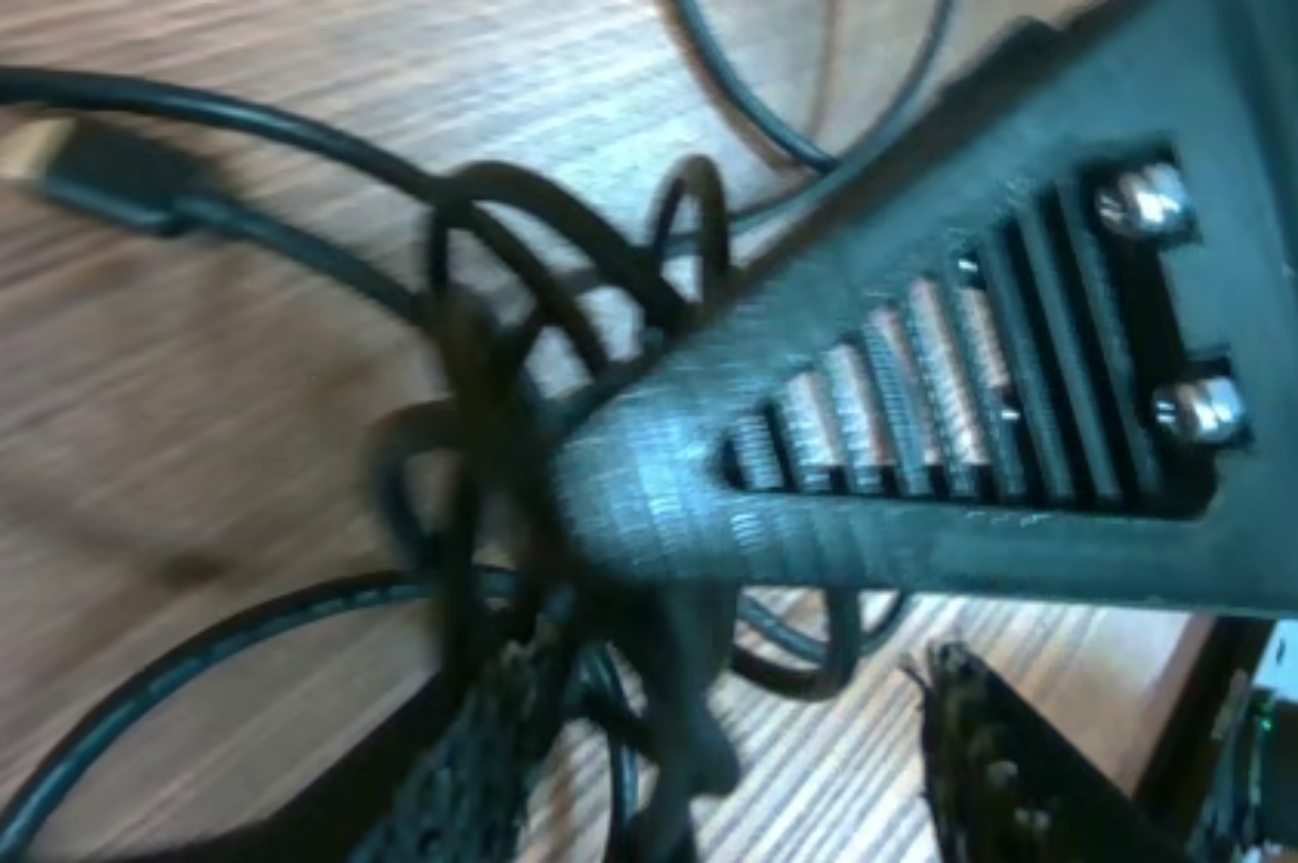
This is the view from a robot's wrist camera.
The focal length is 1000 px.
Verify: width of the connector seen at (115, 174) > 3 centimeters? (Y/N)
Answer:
N.
